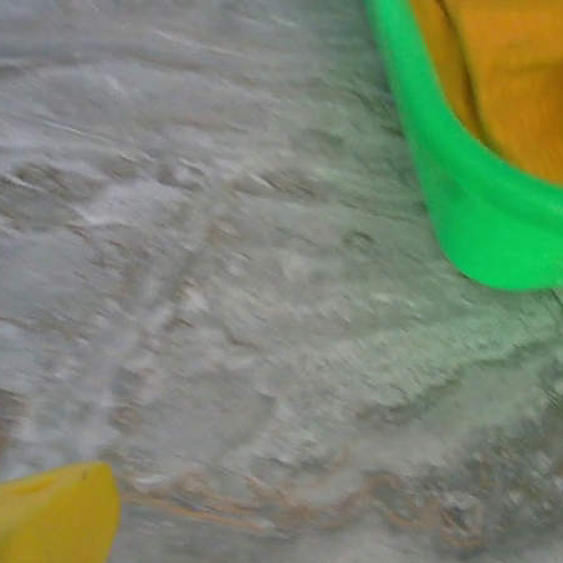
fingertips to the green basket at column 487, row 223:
12.3 cm.
